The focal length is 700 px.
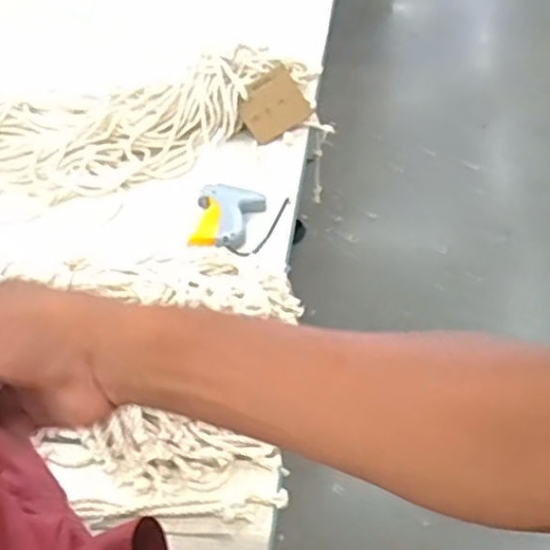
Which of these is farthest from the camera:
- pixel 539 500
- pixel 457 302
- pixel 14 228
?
pixel 457 302

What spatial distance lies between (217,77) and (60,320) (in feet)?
2.671

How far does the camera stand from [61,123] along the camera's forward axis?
3.560 feet

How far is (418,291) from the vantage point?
189.2cm

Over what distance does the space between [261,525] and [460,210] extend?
1644mm

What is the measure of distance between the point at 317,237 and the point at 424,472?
68.41 inches

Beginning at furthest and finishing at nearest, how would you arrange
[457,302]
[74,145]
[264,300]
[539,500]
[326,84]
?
[326,84] > [457,302] > [74,145] > [264,300] > [539,500]

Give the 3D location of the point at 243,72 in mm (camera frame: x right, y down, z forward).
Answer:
(-47, -303, 1081)

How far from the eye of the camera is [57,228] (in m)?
0.935

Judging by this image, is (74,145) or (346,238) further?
(346,238)

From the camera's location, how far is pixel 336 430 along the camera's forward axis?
31.0 centimetres

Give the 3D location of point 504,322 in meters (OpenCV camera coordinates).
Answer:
(0.614, 0.129, 1.867)

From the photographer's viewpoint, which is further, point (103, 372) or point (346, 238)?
point (346, 238)

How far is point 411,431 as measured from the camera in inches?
11.89

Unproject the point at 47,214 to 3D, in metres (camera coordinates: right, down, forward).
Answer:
(-0.305, -0.080, 0.957)

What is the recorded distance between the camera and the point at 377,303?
1.861 m

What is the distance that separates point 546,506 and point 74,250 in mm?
725

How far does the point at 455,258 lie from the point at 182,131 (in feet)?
3.646

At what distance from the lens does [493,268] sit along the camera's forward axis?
76.27 inches

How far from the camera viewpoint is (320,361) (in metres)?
0.311

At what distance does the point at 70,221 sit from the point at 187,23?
941 mm

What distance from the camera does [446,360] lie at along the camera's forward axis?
1.047ft

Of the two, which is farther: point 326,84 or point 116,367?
point 326,84
